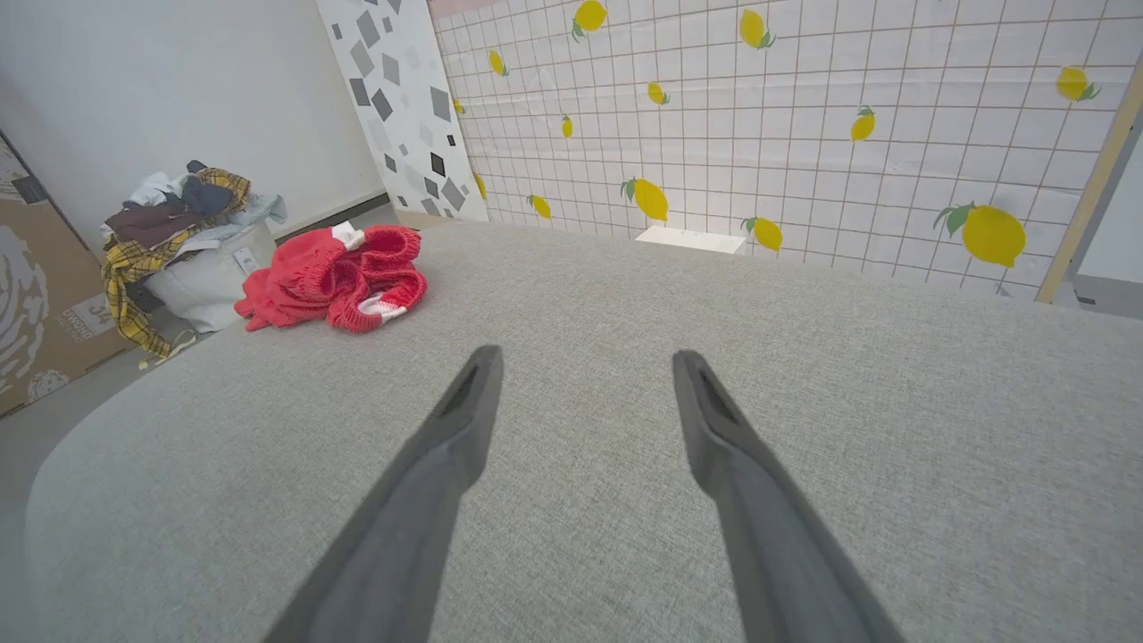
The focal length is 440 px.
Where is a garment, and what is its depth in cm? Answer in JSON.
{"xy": [339, 278], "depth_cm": 38.2}
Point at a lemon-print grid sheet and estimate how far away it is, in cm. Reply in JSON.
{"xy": [879, 126], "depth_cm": 66.1}
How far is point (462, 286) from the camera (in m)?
0.407
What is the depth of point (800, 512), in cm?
6.6
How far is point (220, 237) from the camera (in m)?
1.215
